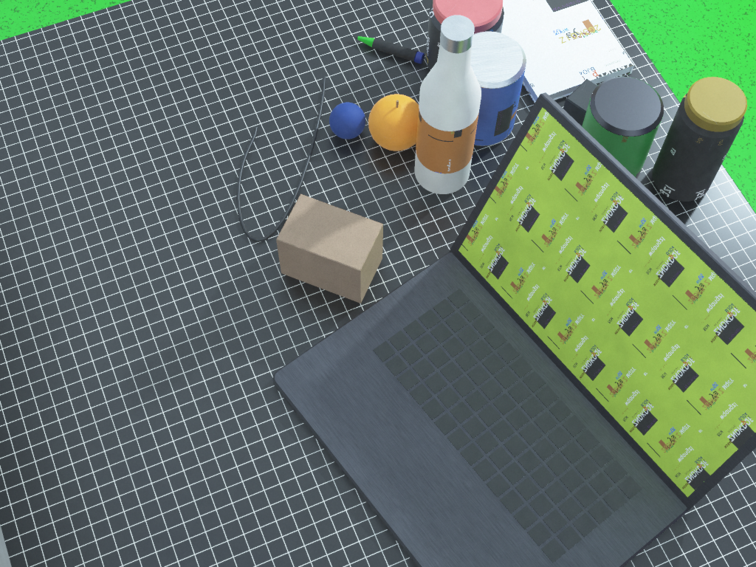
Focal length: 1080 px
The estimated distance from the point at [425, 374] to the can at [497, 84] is 0.303 m.
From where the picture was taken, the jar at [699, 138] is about 1.051 m away.
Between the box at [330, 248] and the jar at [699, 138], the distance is 0.376 m.
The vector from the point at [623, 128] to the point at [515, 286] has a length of 0.190 m.
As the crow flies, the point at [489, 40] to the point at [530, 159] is 0.181 m.
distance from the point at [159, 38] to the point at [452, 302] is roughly 0.479 m
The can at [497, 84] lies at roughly 1.089 m from the camera.
